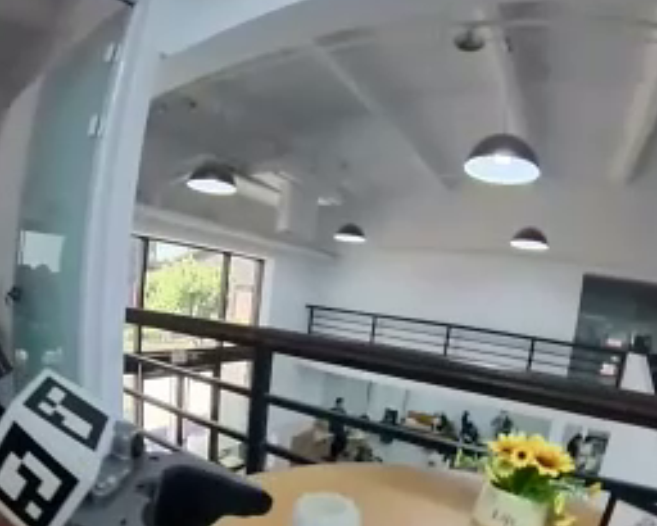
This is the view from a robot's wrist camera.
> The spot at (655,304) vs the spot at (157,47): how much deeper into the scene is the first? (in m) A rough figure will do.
2.7
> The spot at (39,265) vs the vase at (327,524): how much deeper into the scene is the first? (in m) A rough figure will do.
1.3
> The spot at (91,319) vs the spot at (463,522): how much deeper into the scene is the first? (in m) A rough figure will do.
0.8
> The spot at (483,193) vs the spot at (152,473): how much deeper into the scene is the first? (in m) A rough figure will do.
5.2
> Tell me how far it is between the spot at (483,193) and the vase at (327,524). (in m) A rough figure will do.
5.8
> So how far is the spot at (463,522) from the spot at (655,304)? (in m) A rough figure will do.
5.5
